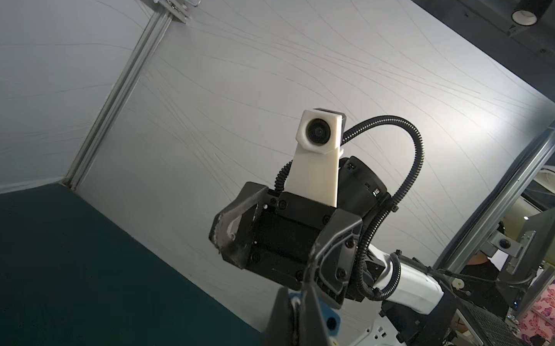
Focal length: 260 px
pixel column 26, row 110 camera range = 58 centimeters.
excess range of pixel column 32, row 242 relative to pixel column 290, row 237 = 36 centimeters.
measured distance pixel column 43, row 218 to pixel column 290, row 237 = 70 centimeters.
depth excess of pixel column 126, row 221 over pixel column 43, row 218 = 18 centimeters.
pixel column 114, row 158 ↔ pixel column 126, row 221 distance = 18 centimeters.
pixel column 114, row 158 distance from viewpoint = 81 centimeters.
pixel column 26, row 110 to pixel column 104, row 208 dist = 34 centimeters.
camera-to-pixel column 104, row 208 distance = 84 centimeters.
